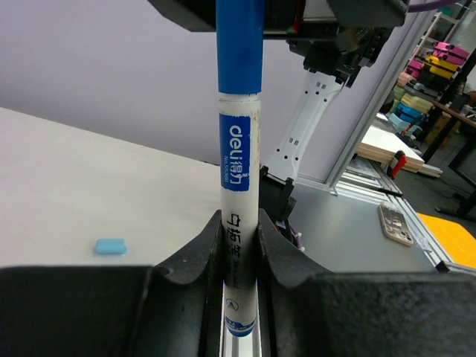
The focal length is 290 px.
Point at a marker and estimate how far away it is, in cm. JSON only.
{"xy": [239, 16], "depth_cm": 8.4}
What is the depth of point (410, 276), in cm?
3.4
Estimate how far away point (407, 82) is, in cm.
462.8
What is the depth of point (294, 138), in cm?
48.8
